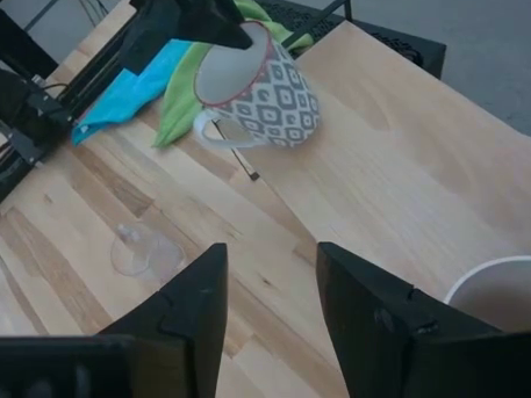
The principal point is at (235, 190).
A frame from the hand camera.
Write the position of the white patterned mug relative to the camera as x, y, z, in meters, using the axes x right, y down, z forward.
(0.015, -0.081, 0.315)

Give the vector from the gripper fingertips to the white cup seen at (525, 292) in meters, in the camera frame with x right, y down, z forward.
(0.143, 0.035, 0.090)

